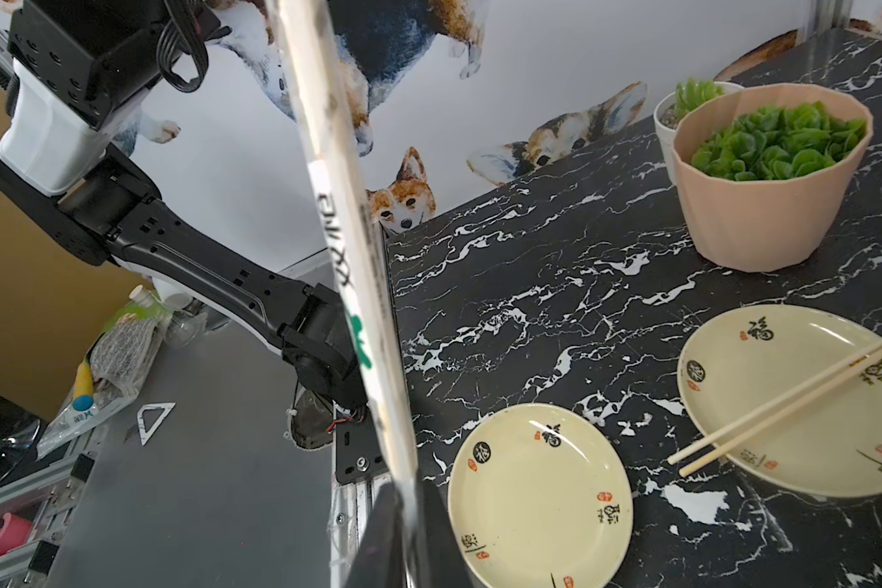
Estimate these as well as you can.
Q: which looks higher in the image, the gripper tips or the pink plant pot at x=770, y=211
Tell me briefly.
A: In the image, the pink plant pot at x=770, y=211 appears higher than the gripper tips.
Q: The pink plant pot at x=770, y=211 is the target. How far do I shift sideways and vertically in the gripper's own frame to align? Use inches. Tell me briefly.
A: Move 11.6 in right and 1.7 in down.
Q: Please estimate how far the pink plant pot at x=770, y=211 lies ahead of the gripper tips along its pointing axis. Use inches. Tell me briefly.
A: Something like 10.9 in.
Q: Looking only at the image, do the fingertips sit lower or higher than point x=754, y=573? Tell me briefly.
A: The fingertips are higher in the image.
